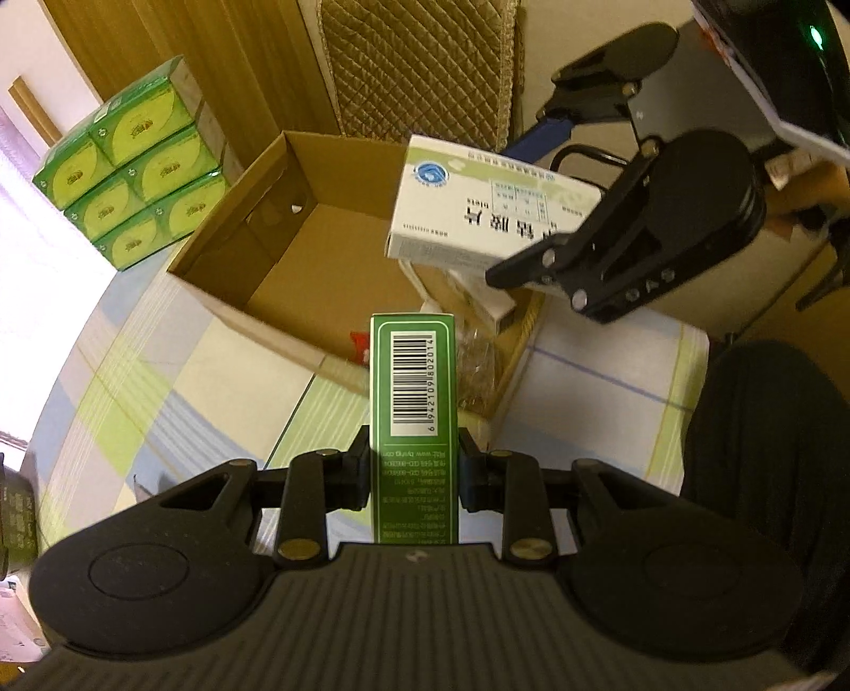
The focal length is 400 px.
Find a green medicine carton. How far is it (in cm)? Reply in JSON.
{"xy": [411, 361], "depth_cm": 13.7}
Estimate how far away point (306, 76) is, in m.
0.779
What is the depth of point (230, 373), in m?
0.424
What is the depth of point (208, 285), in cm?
39.0
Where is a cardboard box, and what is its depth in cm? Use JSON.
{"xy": [467, 207], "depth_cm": 19.0}
